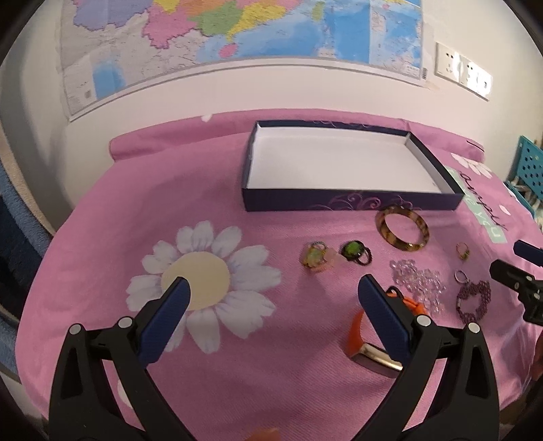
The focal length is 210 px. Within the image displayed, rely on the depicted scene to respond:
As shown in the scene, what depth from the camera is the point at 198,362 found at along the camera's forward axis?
0.375 feet

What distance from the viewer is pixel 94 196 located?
268 millimetres

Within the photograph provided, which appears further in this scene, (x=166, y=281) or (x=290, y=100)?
(x=290, y=100)

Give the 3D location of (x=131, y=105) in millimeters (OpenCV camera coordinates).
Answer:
(-327, -261, 347)

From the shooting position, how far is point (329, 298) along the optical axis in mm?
151

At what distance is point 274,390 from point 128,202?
0.949ft

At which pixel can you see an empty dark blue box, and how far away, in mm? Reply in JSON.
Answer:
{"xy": [349, 200], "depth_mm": 210}

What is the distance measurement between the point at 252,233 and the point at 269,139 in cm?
19.7

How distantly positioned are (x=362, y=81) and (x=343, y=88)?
46 millimetres

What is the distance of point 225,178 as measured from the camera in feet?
0.884

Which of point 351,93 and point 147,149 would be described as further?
point 147,149

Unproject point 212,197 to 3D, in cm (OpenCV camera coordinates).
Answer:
(-7.3, -2.6, 24.5)

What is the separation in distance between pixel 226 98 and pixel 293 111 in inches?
5.44

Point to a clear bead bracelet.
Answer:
(418, 281)

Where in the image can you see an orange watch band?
[373,331]

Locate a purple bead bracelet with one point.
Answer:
[472, 301]

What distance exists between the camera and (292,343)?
127mm

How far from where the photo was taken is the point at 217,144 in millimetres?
336

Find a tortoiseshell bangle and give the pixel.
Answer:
[401,228]

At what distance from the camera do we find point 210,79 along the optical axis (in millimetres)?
333

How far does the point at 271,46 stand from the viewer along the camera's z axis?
29.2 cm

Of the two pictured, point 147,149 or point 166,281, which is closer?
point 166,281
